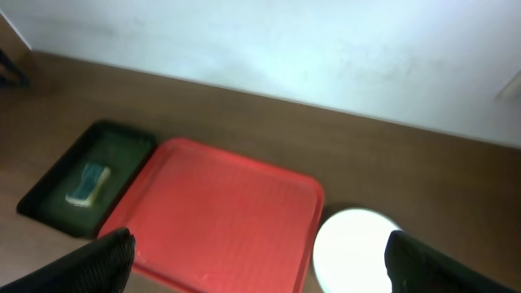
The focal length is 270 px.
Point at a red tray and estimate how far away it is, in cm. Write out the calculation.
Location: (217, 211)
Edges: (124, 196), (310, 253)
Size in pixels = √((310 - 124)² + (253 - 196)²) = 195 px
Physical size ≈ 41.0 cm
Distance from the camera = focal length × physical size / size in pixels = 270 × 41.0 / 195 = 56.8 cm
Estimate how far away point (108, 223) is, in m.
0.540
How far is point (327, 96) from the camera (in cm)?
70.9
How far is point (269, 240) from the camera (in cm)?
52.8
